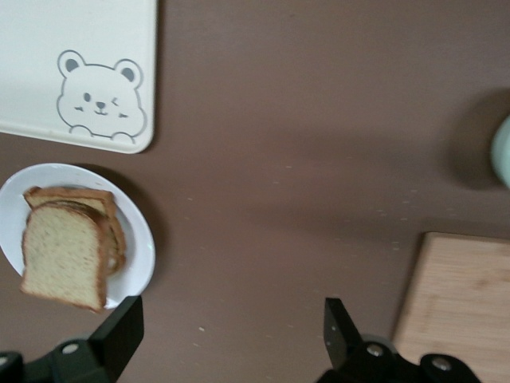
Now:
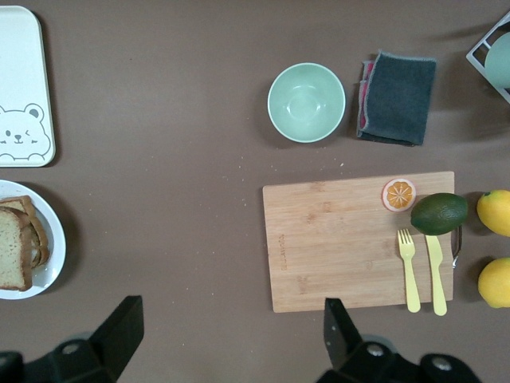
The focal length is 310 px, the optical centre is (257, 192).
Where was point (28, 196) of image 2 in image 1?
[110, 193]
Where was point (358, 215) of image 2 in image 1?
out of view
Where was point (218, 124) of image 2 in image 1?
[396, 140]
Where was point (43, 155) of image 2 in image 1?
[133, 137]
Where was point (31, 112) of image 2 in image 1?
[124, 71]
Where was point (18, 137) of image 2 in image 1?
[101, 106]
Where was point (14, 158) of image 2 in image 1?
[93, 134]
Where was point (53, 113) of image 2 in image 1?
[158, 80]
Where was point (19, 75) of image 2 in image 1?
[113, 11]
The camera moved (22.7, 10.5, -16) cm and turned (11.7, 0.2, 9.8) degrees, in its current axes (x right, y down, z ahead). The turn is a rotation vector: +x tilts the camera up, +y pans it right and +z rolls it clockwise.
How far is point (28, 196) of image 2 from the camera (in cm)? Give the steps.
Same point in image 1: (110, 193)
Lens distortion: small
Without the rotation = (110, 193) rotated by (-11.7, -0.2, -9.8) degrees = (112, 283)
Shift in y = 283 - 196 = 87 px
Pixels from centre = 283 - 192 = 91 px
Depth = (focal length × move down - pixels from centre × move ahead) / shift = (310 × 10.5 - 91 × (-16)) / 87 = (3255 - (-1456)) / 87 = 4711 / 87 = 54.1 cm
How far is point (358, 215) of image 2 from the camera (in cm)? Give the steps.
Same point in image 1: out of view, so can't triangulate
Depth ≈ 53.9 cm
